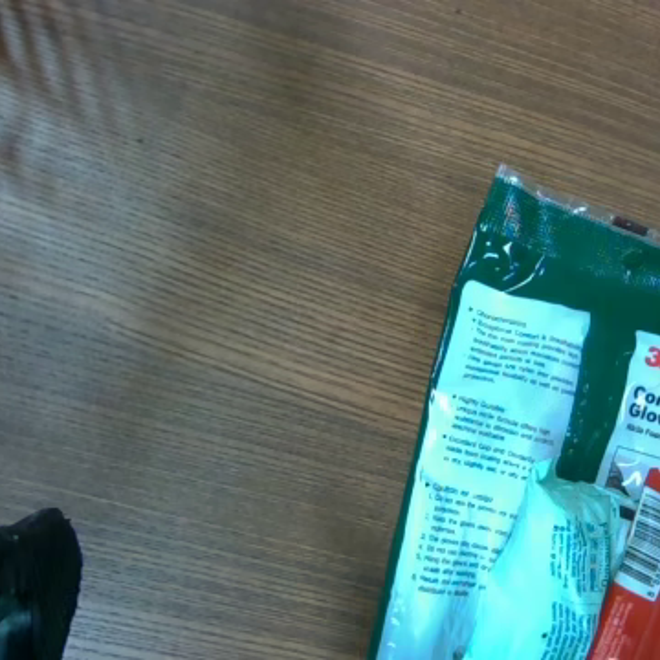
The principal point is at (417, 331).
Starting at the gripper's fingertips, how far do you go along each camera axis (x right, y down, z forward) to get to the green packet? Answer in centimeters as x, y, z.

(7.4, -2.2, 13.6)

